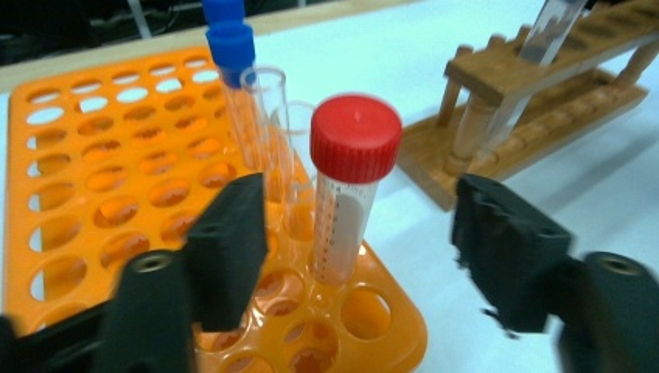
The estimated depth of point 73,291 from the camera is 11.9 centimeters.
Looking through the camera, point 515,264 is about 6.7 centimeters away.
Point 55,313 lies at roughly 11.4 centimeters from the camera.
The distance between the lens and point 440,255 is 19.0 centimeters.
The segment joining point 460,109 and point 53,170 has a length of 25.6 centimeters.
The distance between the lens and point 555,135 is 24.3 centimeters.
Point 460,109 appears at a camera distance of 25.4 centimeters.
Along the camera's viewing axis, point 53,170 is 16.2 centimeters out.
